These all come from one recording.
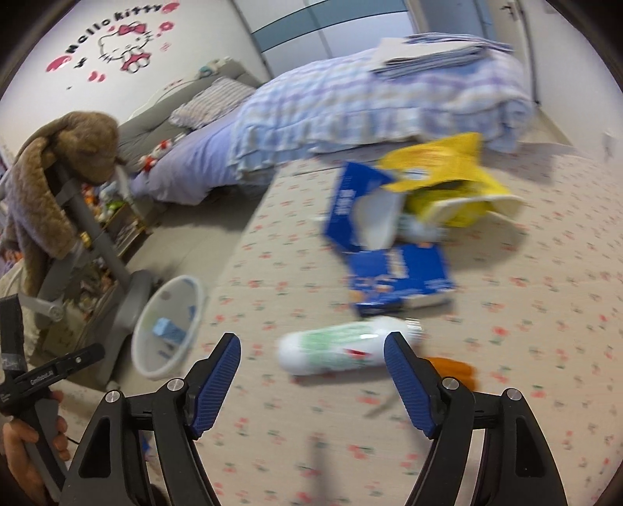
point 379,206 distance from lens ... 9 inches
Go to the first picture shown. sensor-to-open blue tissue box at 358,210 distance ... 9 inches
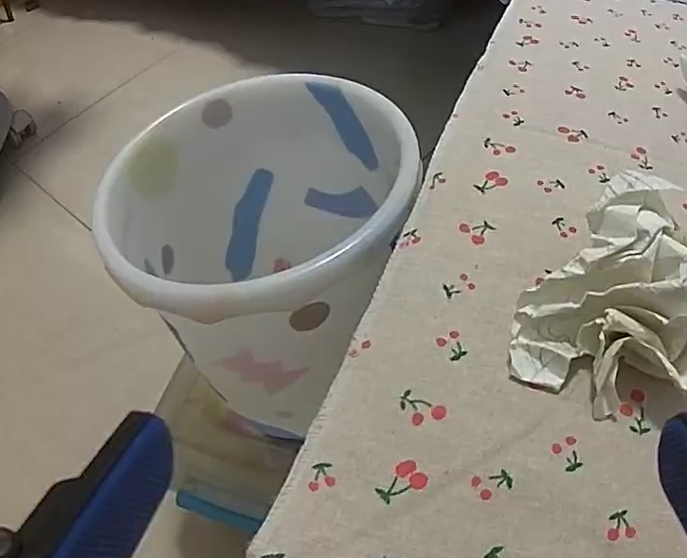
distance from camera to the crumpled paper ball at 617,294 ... 8 inches
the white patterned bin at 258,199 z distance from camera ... 17 inches
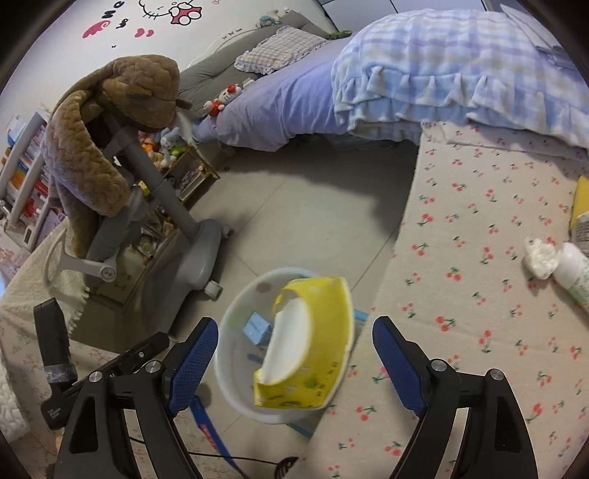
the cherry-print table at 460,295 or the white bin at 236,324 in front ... the cherry-print table
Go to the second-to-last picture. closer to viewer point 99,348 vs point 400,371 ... point 400,371
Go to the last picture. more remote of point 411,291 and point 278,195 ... point 278,195
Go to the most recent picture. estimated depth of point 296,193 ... 35 inches
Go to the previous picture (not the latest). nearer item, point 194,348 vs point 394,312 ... point 394,312
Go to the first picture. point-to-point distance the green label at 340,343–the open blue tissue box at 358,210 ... 5 inches
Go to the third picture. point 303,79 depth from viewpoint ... 20 inches
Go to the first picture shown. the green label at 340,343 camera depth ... 7 inches
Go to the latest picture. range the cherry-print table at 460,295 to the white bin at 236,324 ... 11 inches
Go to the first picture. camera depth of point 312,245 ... 12 inches
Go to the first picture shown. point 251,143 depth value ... 19 inches
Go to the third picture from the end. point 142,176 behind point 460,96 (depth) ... 34 inches
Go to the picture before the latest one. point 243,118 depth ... 15 inches
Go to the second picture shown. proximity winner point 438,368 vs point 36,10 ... point 438,368
